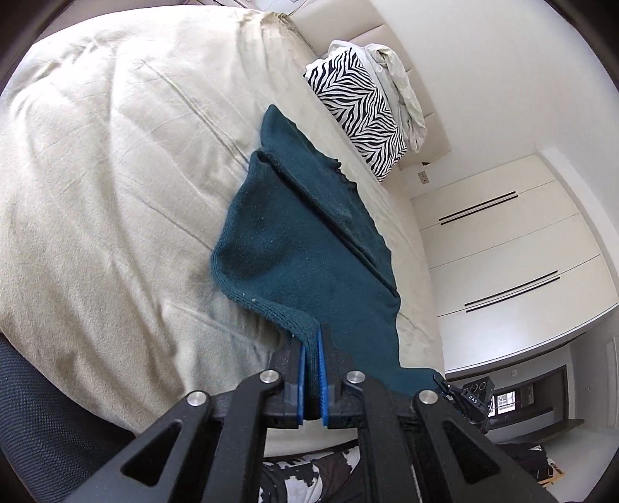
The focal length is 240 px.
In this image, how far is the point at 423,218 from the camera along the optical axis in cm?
243.3

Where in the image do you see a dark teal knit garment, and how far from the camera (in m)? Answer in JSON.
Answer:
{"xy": [306, 248], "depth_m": 0.324}

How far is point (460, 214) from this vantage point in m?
2.12

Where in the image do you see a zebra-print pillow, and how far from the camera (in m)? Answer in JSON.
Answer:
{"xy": [360, 105], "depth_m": 0.781}

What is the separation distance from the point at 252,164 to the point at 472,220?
98.47 inches

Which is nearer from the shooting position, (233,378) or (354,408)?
(354,408)

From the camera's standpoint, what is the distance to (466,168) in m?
2.09

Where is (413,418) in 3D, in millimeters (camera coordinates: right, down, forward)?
(33, 49, 60)

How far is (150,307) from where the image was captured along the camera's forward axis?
0.447 feet

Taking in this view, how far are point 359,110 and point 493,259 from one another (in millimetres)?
1851

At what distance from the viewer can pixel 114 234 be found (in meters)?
0.12

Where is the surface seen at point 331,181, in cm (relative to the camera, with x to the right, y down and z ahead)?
(4.5, -17.9, 47.0)

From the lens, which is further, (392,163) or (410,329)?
(392,163)

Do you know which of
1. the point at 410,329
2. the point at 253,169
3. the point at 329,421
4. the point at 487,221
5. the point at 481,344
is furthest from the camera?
the point at 487,221

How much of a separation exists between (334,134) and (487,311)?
1910 mm

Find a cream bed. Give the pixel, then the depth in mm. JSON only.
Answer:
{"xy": [116, 174], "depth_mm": 129}

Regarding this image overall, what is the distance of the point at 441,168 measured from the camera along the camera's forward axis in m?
2.17

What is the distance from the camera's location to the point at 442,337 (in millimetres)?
1818

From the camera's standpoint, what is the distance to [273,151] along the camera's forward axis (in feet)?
1.00

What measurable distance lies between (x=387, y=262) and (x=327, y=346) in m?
0.53
